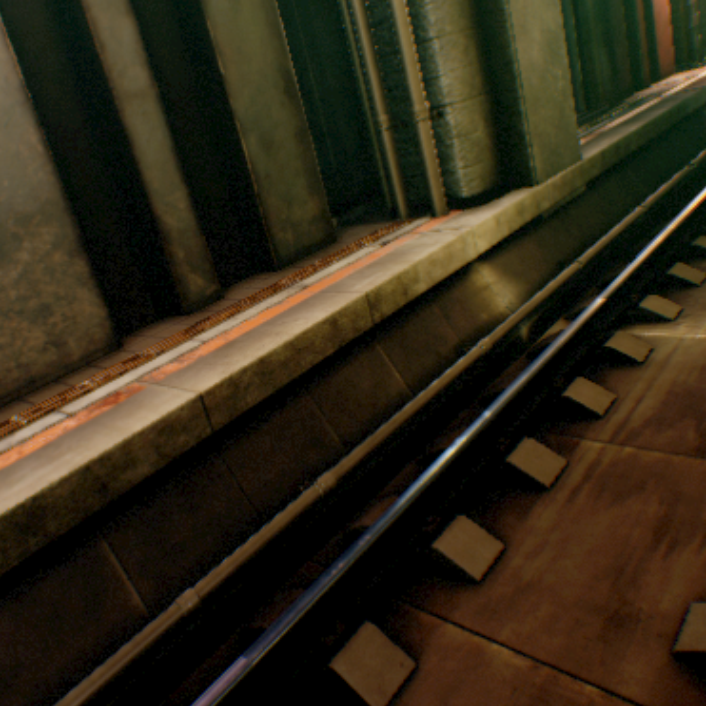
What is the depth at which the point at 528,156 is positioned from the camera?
26.8 ft

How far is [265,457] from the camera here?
4.70 m

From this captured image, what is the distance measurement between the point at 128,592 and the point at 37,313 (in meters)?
2.72

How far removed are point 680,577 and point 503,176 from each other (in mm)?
5958

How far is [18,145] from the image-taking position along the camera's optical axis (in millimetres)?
4895

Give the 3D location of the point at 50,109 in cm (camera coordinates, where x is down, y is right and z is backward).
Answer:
(-237, -294, -541)

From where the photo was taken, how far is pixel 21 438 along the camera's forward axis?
166 inches

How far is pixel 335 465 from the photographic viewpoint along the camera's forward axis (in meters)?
4.87

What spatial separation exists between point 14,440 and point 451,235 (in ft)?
16.1

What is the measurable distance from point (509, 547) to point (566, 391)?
1781mm

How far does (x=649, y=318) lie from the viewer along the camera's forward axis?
263 inches

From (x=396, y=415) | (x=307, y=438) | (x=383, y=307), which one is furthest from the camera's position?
(x=383, y=307)

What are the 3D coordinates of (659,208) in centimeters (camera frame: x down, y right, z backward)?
(-243, 495, -1075)

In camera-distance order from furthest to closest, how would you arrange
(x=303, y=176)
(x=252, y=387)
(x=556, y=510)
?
(x=303, y=176) → (x=252, y=387) → (x=556, y=510)

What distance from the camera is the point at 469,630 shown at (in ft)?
11.7

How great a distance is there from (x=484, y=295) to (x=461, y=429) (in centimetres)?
234

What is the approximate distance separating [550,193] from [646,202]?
240 centimetres

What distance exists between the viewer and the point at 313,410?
513 cm

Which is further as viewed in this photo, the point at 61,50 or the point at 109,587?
the point at 61,50

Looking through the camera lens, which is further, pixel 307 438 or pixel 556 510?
pixel 307 438

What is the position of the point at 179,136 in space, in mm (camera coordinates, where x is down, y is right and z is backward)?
(-2469, -1975, -6556)

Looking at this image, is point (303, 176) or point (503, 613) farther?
point (303, 176)

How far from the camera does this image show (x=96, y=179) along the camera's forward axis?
583 centimetres
